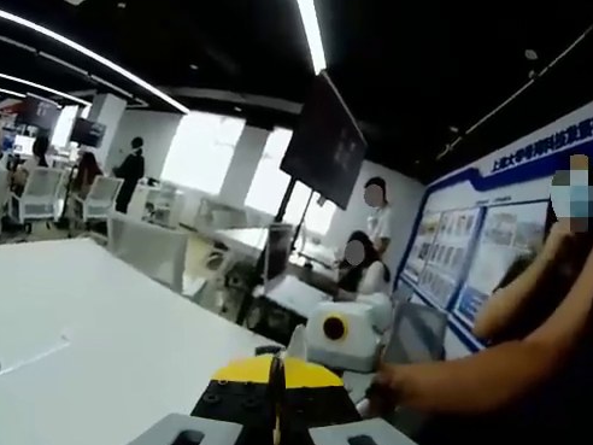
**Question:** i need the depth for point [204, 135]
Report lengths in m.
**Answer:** That's 4.857 metres.

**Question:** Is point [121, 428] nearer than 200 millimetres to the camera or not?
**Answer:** no

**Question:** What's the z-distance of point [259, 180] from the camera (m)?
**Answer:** The camera is 4.722 metres from point [259, 180].

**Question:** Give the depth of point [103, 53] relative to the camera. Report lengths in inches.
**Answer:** Depth: 92.7 inches.

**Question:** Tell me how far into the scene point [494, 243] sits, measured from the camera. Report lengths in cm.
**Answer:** Approximately 161.2 centimetres.

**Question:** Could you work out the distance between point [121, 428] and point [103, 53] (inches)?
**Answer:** Approximately 175.0 inches.

